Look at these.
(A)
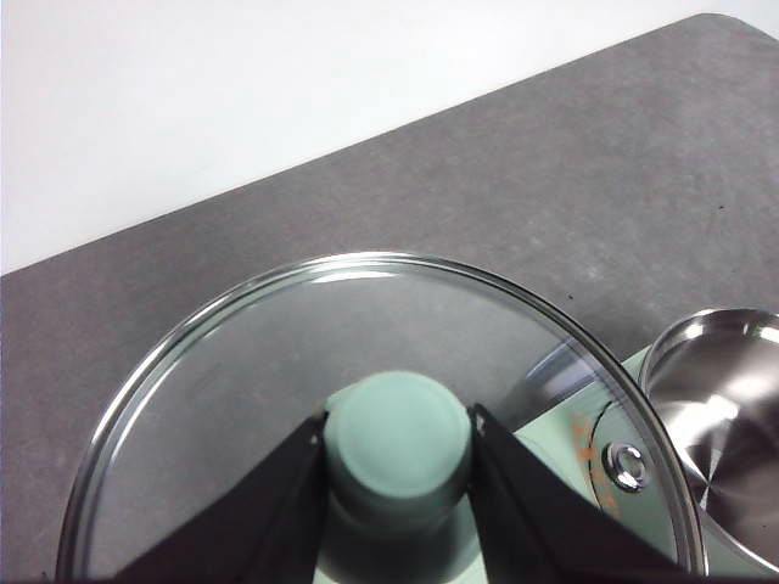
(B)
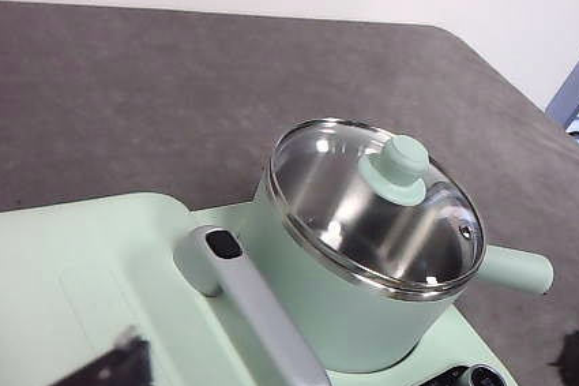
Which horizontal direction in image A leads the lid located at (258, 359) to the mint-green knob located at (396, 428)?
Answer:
Right.
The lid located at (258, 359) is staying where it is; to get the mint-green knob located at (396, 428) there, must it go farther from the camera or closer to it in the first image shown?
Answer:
Farther.
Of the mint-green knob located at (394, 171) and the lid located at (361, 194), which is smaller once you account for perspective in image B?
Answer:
The mint-green knob.
